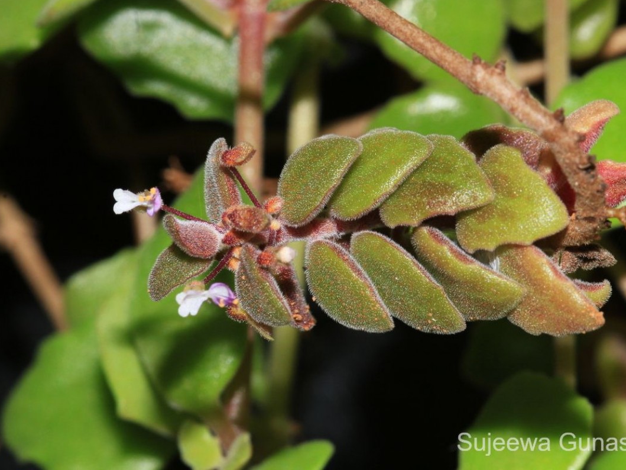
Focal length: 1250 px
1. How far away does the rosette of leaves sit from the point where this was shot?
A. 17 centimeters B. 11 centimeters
A
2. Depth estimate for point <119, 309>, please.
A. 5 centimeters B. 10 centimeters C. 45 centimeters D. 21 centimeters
D
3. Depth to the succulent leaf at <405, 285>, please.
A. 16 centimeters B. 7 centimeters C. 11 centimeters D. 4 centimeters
A
